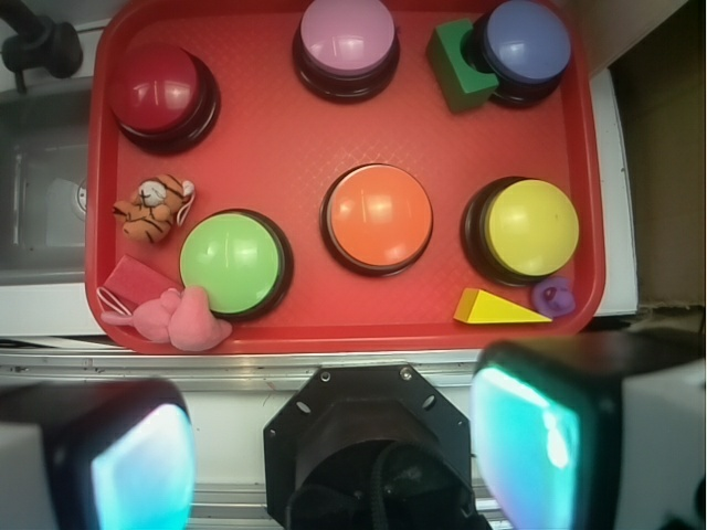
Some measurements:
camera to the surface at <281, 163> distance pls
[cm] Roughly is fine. 29 centimeters
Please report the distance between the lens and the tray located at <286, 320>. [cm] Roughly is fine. 28 centimeters
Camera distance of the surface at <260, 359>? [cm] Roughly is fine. 28 centimeters
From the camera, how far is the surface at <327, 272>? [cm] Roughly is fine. 29 centimeters
